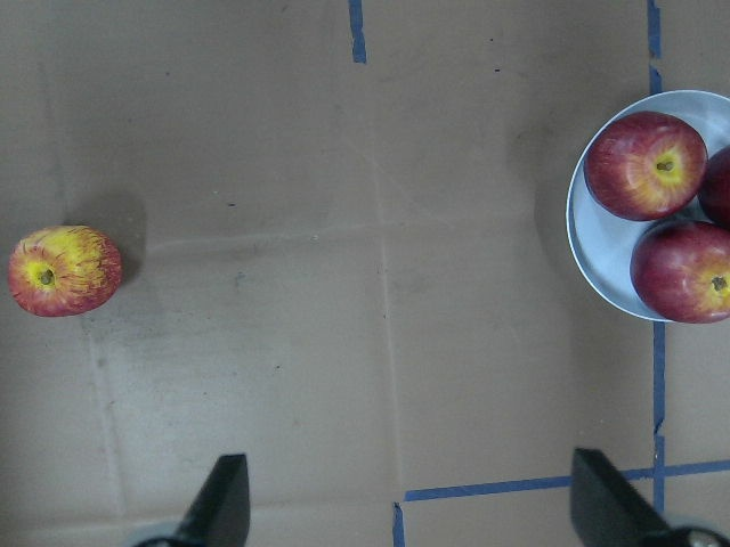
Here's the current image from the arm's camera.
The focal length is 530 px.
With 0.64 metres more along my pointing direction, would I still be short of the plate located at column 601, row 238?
No

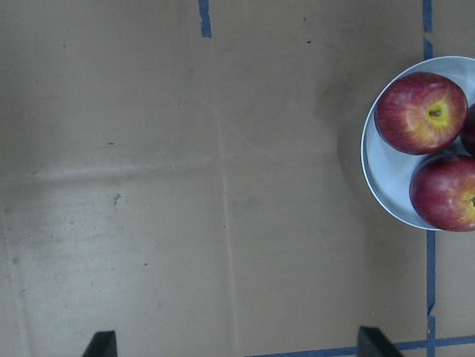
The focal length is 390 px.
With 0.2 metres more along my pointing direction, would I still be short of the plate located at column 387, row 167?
Yes

